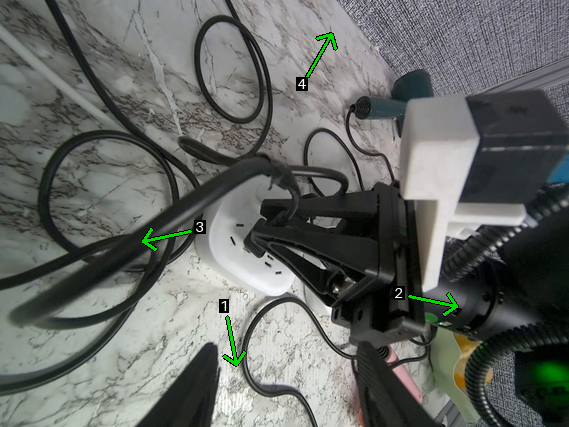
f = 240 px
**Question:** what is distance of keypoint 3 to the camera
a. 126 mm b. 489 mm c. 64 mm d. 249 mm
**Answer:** c

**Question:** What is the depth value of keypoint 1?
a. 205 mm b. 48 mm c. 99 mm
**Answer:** a

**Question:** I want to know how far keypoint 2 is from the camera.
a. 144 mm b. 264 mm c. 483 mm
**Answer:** a

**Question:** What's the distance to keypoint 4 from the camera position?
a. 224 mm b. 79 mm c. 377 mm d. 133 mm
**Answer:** c

